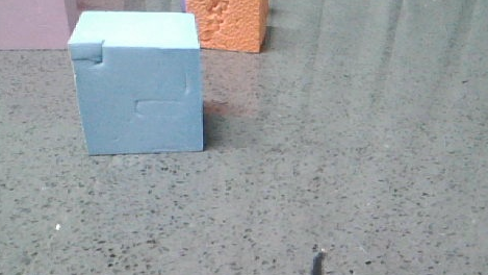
<question>For a 0.03 meters opening, is the paler block at x=135, y=59 narrow enough? Reply YES or NO.</question>
<answer>NO</answer>
